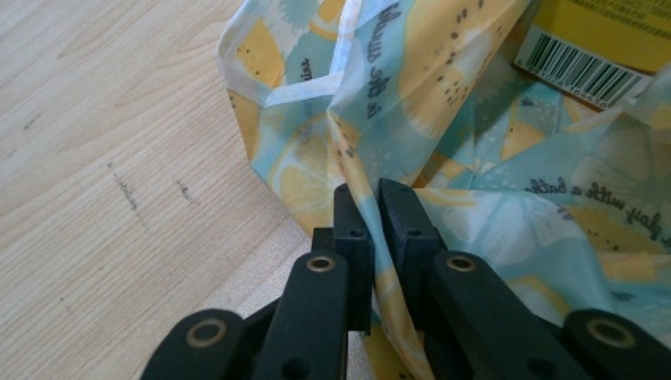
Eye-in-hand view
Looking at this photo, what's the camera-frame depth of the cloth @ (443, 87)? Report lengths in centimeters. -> 11.0 centimeters.
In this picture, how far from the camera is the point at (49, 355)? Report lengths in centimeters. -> 12.7 centimeters.
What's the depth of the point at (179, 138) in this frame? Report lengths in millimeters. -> 149 millimeters.
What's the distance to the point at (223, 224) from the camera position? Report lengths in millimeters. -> 132 millimeters.
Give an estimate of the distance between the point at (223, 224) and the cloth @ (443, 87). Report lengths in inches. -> 3.7 inches.
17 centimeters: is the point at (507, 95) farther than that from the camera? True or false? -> False.
